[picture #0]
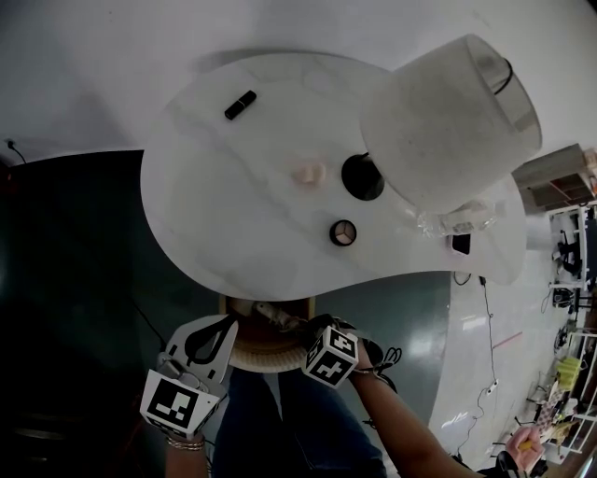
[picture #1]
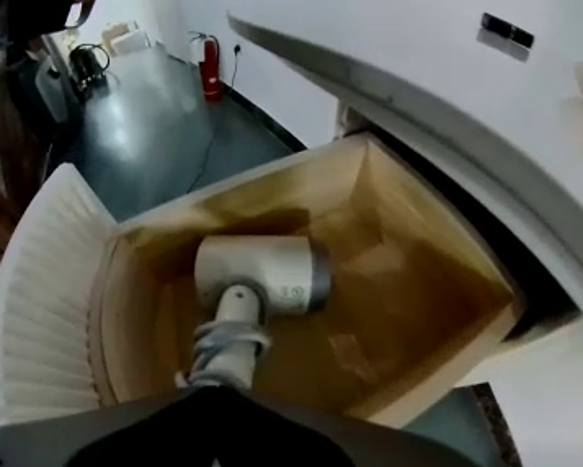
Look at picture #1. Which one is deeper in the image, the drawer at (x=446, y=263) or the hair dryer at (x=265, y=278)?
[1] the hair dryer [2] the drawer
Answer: 2
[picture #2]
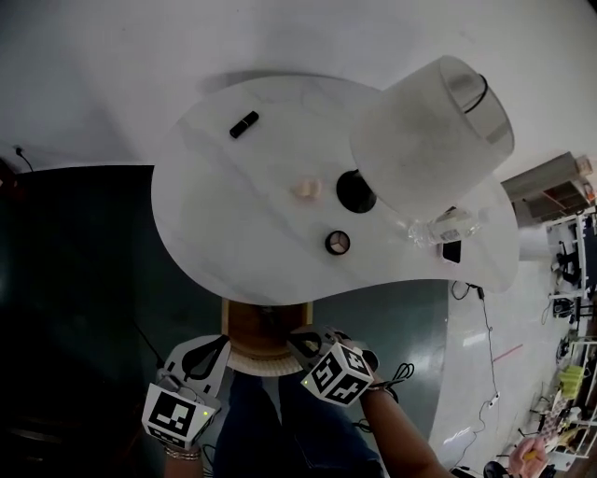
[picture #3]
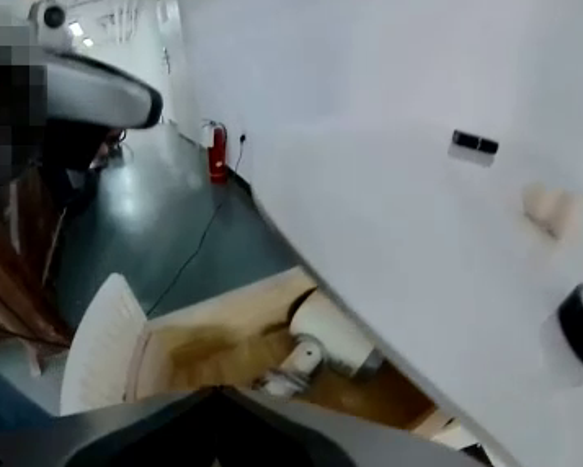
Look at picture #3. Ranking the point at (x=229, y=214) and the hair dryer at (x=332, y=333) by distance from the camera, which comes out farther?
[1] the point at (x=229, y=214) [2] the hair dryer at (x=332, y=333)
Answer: 1
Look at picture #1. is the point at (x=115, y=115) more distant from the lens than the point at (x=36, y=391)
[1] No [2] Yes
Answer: 2
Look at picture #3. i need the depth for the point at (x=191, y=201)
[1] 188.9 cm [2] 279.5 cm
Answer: 1
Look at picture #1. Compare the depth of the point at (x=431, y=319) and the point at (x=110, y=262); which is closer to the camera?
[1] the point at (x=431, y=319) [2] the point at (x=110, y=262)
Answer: 2
